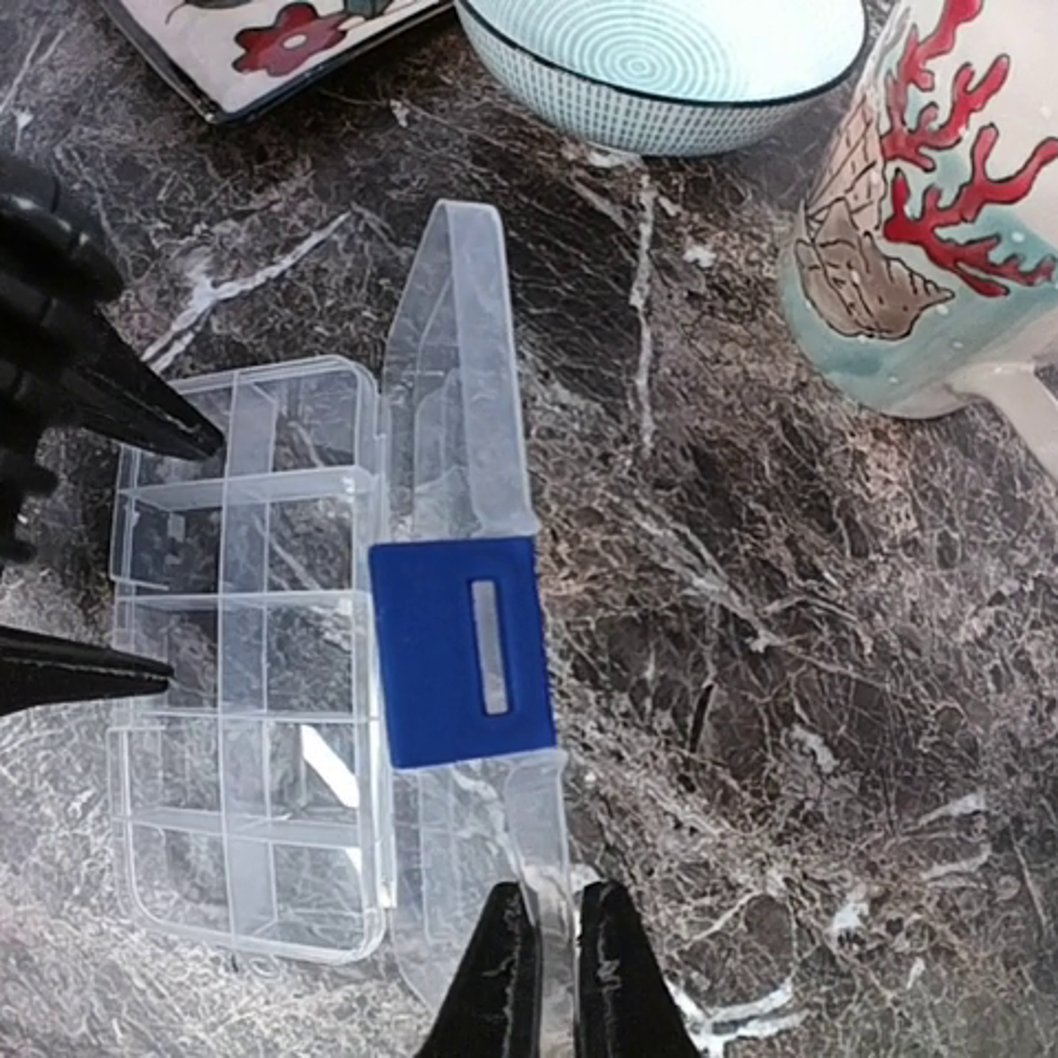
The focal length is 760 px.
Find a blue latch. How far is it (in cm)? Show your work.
Location: (461, 651)
Edges: (450, 541), (475, 758)
Apparent size = √((475 − 450)² + (758 − 541)²) = 218 px
Actual size ≈ 2.4 cm
Distance = focal length × actual size ÷ apparent size = 760 × 2.4 ÷ 218 = 8.4 cm
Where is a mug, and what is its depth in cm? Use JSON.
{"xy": [1017, 199], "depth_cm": 10.2}
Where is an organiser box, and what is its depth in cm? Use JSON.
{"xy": [245, 750], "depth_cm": 16.0}
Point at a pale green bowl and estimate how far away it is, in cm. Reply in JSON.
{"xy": [664, 67], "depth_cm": 19.9}
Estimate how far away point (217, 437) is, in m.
0.152
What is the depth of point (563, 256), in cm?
19.7
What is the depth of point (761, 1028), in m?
0.160
